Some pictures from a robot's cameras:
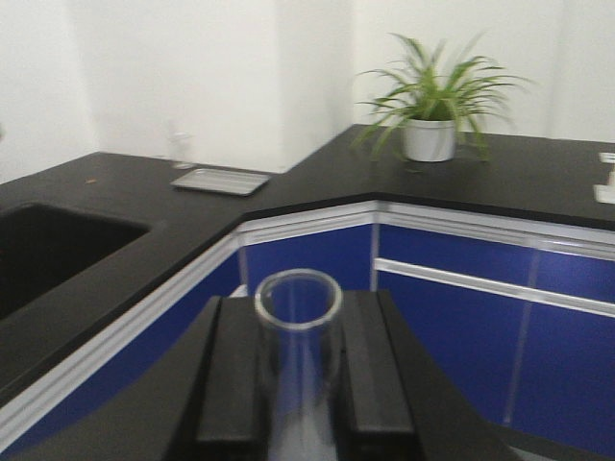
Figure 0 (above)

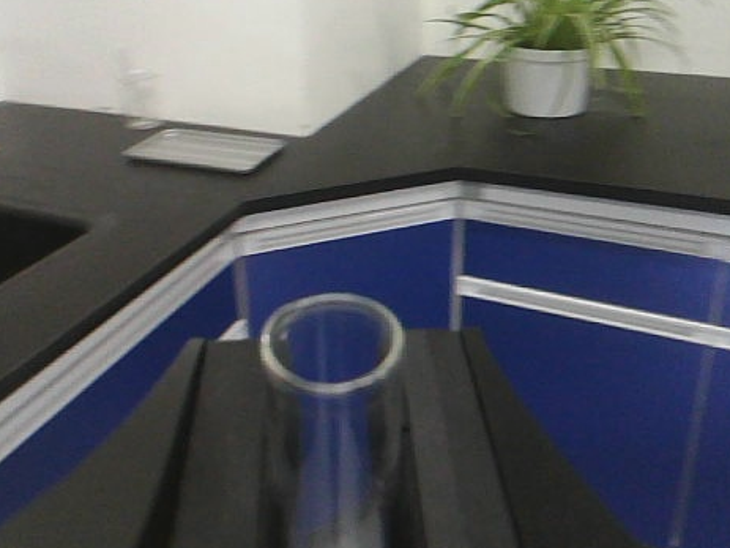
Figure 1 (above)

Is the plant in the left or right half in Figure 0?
Right.
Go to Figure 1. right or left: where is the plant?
Right.
